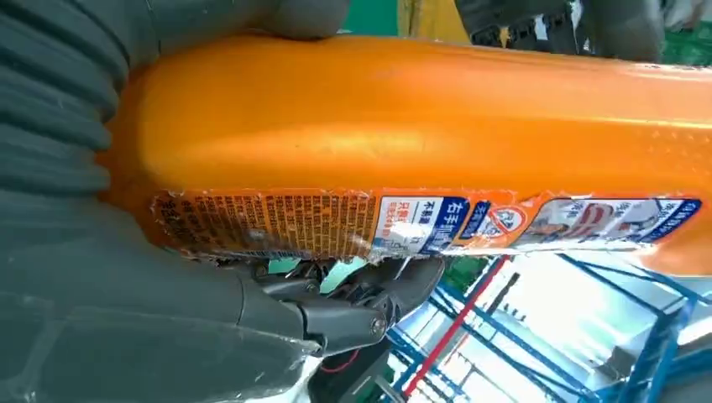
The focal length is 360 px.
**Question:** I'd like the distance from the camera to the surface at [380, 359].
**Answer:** about 1049 mm

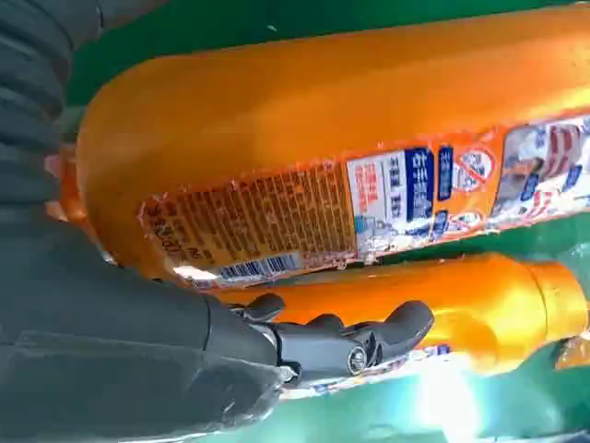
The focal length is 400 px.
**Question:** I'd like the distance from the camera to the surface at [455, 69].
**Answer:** about 113 mm

